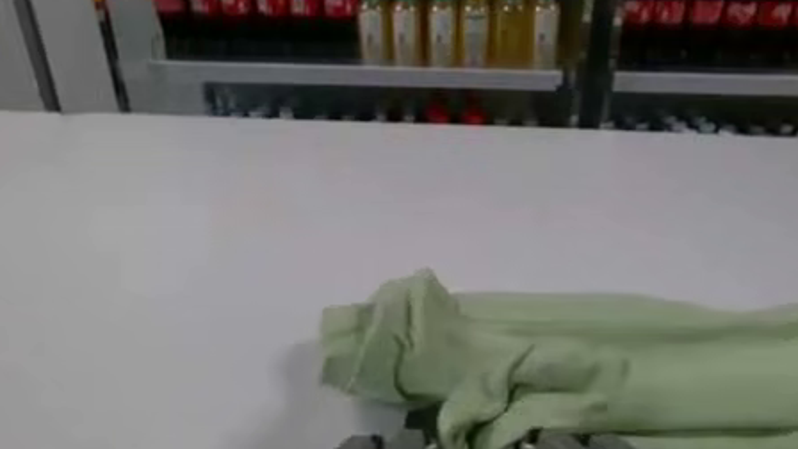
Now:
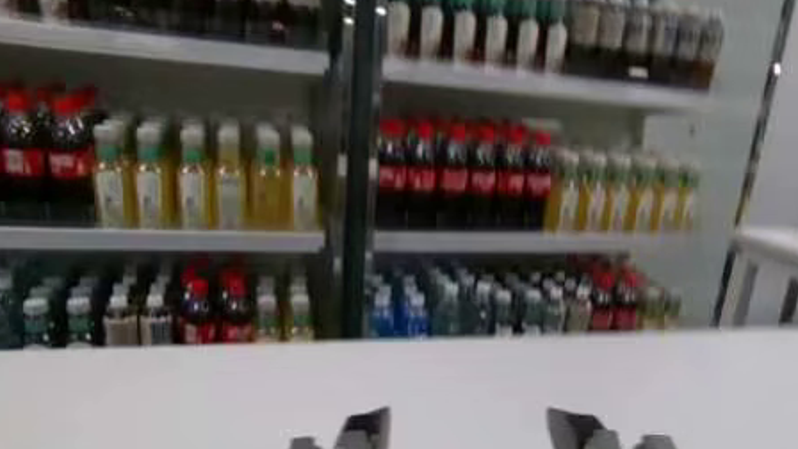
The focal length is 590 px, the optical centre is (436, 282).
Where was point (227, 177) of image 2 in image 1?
[472, 13]
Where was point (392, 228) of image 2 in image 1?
[634, 68]
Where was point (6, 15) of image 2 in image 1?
out of view
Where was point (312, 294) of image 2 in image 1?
hidden
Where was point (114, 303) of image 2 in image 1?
hidden
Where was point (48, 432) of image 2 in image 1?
[387, 170]
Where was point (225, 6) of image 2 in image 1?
out of view
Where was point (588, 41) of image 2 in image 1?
out of view
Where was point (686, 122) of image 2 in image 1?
out of view
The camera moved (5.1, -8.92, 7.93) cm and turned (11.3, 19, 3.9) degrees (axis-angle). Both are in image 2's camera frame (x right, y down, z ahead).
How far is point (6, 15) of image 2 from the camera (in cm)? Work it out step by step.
In image 1: out of view, so can't triangulate
Estimated depth ≈ 100.3 cm
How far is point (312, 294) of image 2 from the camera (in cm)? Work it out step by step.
In image 1: hidden, so can't triangulate
Estimated depth ≈ 137.0 cm
